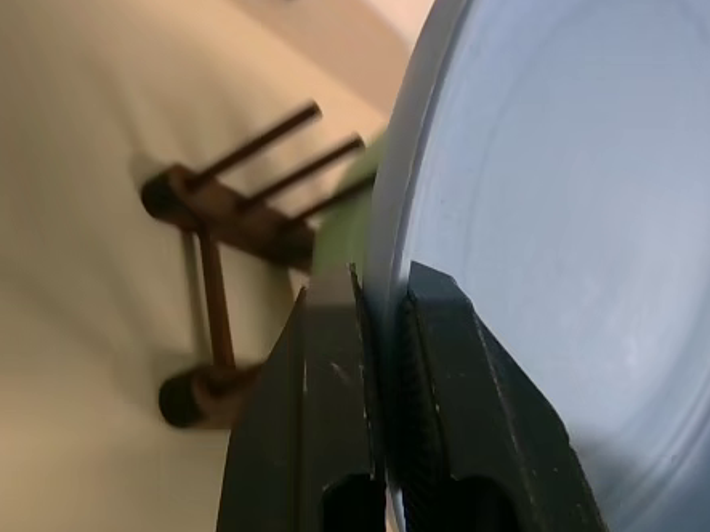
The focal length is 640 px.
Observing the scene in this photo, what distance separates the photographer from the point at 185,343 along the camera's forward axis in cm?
29.0

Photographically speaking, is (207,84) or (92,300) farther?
(207,84)

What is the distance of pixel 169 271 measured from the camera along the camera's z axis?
0.981 ft

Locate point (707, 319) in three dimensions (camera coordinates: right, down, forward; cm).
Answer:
(10.6, 1.6, 19.9)

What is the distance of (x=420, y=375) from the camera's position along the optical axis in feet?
0.236

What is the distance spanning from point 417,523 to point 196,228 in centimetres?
27.0

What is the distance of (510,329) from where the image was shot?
13.6 centimetres

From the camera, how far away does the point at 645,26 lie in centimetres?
14.4

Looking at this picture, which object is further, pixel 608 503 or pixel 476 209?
pixel 608 503

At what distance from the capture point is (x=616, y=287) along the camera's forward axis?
0.540 ft

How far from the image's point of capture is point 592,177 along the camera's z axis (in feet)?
0.477

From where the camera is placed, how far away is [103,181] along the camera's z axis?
11.16 inches

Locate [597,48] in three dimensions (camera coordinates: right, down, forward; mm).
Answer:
(52, -47, 136)

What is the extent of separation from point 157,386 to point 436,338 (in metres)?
0.216

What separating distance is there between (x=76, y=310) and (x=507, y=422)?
215 millimetres

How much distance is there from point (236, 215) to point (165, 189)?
4.6 cm

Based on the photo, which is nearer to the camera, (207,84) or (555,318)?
(555,318)
